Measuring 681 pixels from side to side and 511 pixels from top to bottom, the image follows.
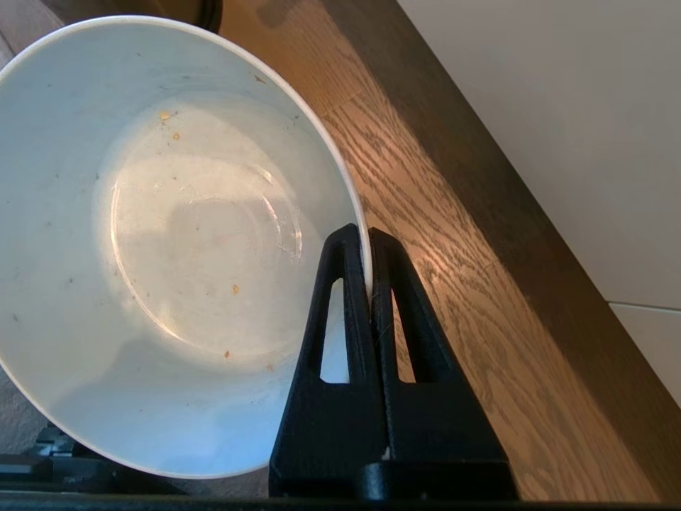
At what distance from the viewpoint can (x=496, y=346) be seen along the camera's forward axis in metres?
0.660

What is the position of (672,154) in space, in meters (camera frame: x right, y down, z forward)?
(0.238, -0.073, 0.333)

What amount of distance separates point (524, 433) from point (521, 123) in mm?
441

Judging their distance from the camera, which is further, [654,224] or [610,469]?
[610,469]

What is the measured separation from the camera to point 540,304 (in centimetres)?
66.4

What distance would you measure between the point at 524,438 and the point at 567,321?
7.13 inches

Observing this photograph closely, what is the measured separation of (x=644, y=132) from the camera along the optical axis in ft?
1.127

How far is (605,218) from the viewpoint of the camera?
45.5cm

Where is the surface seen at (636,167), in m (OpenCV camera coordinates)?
(0.238, -0.071, 0.373)

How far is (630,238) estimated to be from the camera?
43.8 centimetres

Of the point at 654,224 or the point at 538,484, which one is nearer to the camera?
the point at 654,224

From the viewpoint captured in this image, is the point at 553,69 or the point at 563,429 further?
the point at 563,429

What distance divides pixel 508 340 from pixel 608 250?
0.724 feet

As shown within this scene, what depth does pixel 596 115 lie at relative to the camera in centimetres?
37.8

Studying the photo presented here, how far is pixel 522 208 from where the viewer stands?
666 millimetres

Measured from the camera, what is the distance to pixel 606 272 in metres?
0.521

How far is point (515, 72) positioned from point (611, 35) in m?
0.127
